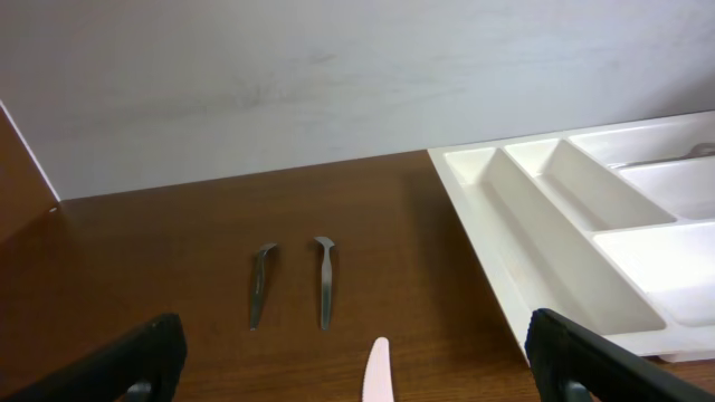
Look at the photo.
point (404,308) depth (centimetres): 32.1
point (177,304) depth (centimetres): 36.7
point (289,118) to point (196,286) depth separation (centimetres): 20.3
